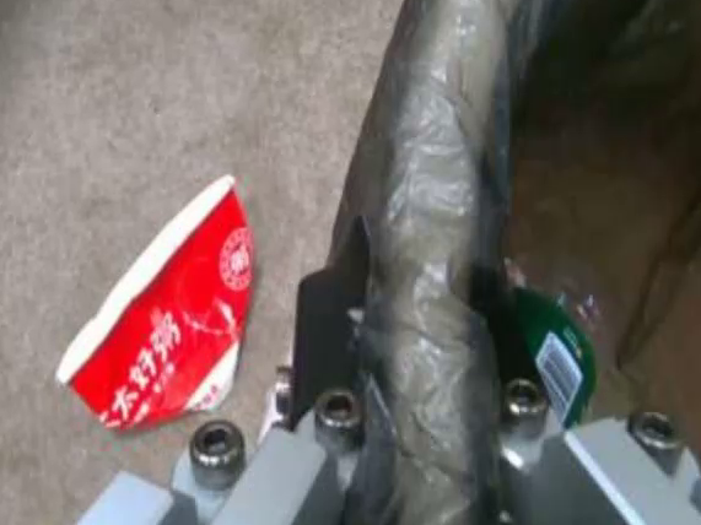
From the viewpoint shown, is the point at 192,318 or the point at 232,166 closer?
the point at 192,318

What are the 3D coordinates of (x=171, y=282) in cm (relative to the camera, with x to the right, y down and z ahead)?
(-13.1, 1.1, 43.4)

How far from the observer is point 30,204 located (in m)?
0.53

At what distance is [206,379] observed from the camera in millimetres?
459

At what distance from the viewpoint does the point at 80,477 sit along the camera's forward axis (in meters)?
0.43

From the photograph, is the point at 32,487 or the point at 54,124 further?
the point at 54,124

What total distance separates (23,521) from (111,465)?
6.3cm

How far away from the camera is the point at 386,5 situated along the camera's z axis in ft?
2.39

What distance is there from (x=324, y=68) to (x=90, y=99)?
246 mm

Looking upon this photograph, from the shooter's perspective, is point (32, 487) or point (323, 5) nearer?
point (32, 487)

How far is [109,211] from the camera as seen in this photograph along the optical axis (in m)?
0.54

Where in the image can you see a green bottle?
[555, 353]

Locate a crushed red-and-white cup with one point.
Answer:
(166, 320)

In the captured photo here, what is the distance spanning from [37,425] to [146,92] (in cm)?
28.2

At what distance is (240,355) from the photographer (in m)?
0.49

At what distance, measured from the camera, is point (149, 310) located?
0.42m

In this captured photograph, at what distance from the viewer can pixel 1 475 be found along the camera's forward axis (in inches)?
16.42

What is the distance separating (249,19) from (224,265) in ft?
1.00

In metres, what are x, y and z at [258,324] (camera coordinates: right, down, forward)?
(-0.077, 0.039, 0.504)
